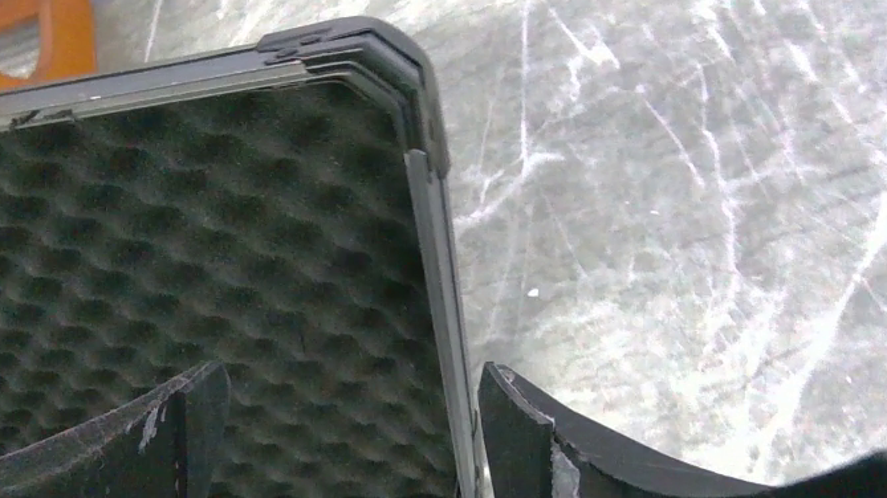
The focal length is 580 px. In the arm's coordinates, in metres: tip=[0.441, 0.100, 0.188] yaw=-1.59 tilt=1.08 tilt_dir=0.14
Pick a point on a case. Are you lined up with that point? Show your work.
Case: pixel (85, 233)
Going straight down, the gripper lands at: (418, 389)
Error right in the image ≈ -0.108 m
Error up in the image ≈ 0.055 m
Image right, in the arm's axes = (cos(yaw), sin(yaw)) = (cos(-1.59), sin(-1.59)) = (-0.019, -1.000)
Image up, in the arm's axes = (-sin(yaw), cos(yaw)) = (1.000, -0.019)
Move = error right × image right + error up × image up = -0.108 × (-0.019, -1.000) + 0.055 × (1.000, -0.019) = (0.057, 0.107) m
Target = tip + move = (0.441, 0.100) + (0.057, 0.107) = (0.498, 0.207) m
Distance to move = √(0.057² + 0.107²) = 0.121 m
Lined up (within 0.02 m)? 0.121 ≥ 0.02, so no
